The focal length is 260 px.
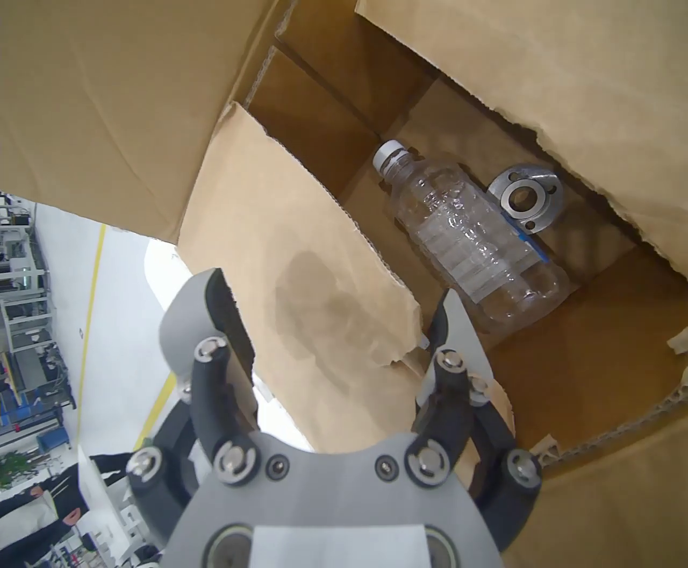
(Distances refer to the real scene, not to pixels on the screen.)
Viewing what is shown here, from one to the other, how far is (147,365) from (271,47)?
2.512 m

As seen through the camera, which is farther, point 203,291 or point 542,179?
point 542,179

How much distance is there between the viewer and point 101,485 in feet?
3.872

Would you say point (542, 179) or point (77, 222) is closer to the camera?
point (542, 179)

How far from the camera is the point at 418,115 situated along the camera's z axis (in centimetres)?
24.9

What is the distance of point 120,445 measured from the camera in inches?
109.20

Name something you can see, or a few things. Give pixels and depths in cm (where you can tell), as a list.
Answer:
- glossy clear plastic bottle (472, 247)
- dull grey metal flange (542, 202): 20.4 cm

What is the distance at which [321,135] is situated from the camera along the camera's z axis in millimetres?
221

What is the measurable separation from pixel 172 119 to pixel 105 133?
40 mm

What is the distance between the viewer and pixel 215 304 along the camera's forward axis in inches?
3.79

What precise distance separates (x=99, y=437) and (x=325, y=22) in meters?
4.910

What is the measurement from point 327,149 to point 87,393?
465.8 centimetres

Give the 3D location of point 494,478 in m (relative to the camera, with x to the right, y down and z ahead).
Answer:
(0.045, 0.054, 0.069)

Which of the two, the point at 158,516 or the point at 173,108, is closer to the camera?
the point at 158,516

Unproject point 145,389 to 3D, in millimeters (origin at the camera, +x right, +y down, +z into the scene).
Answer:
(-1625, 882, 2118)

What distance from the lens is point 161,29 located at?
0.123 meters

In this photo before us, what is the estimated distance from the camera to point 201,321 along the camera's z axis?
0.089 meters

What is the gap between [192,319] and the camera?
8.9cm
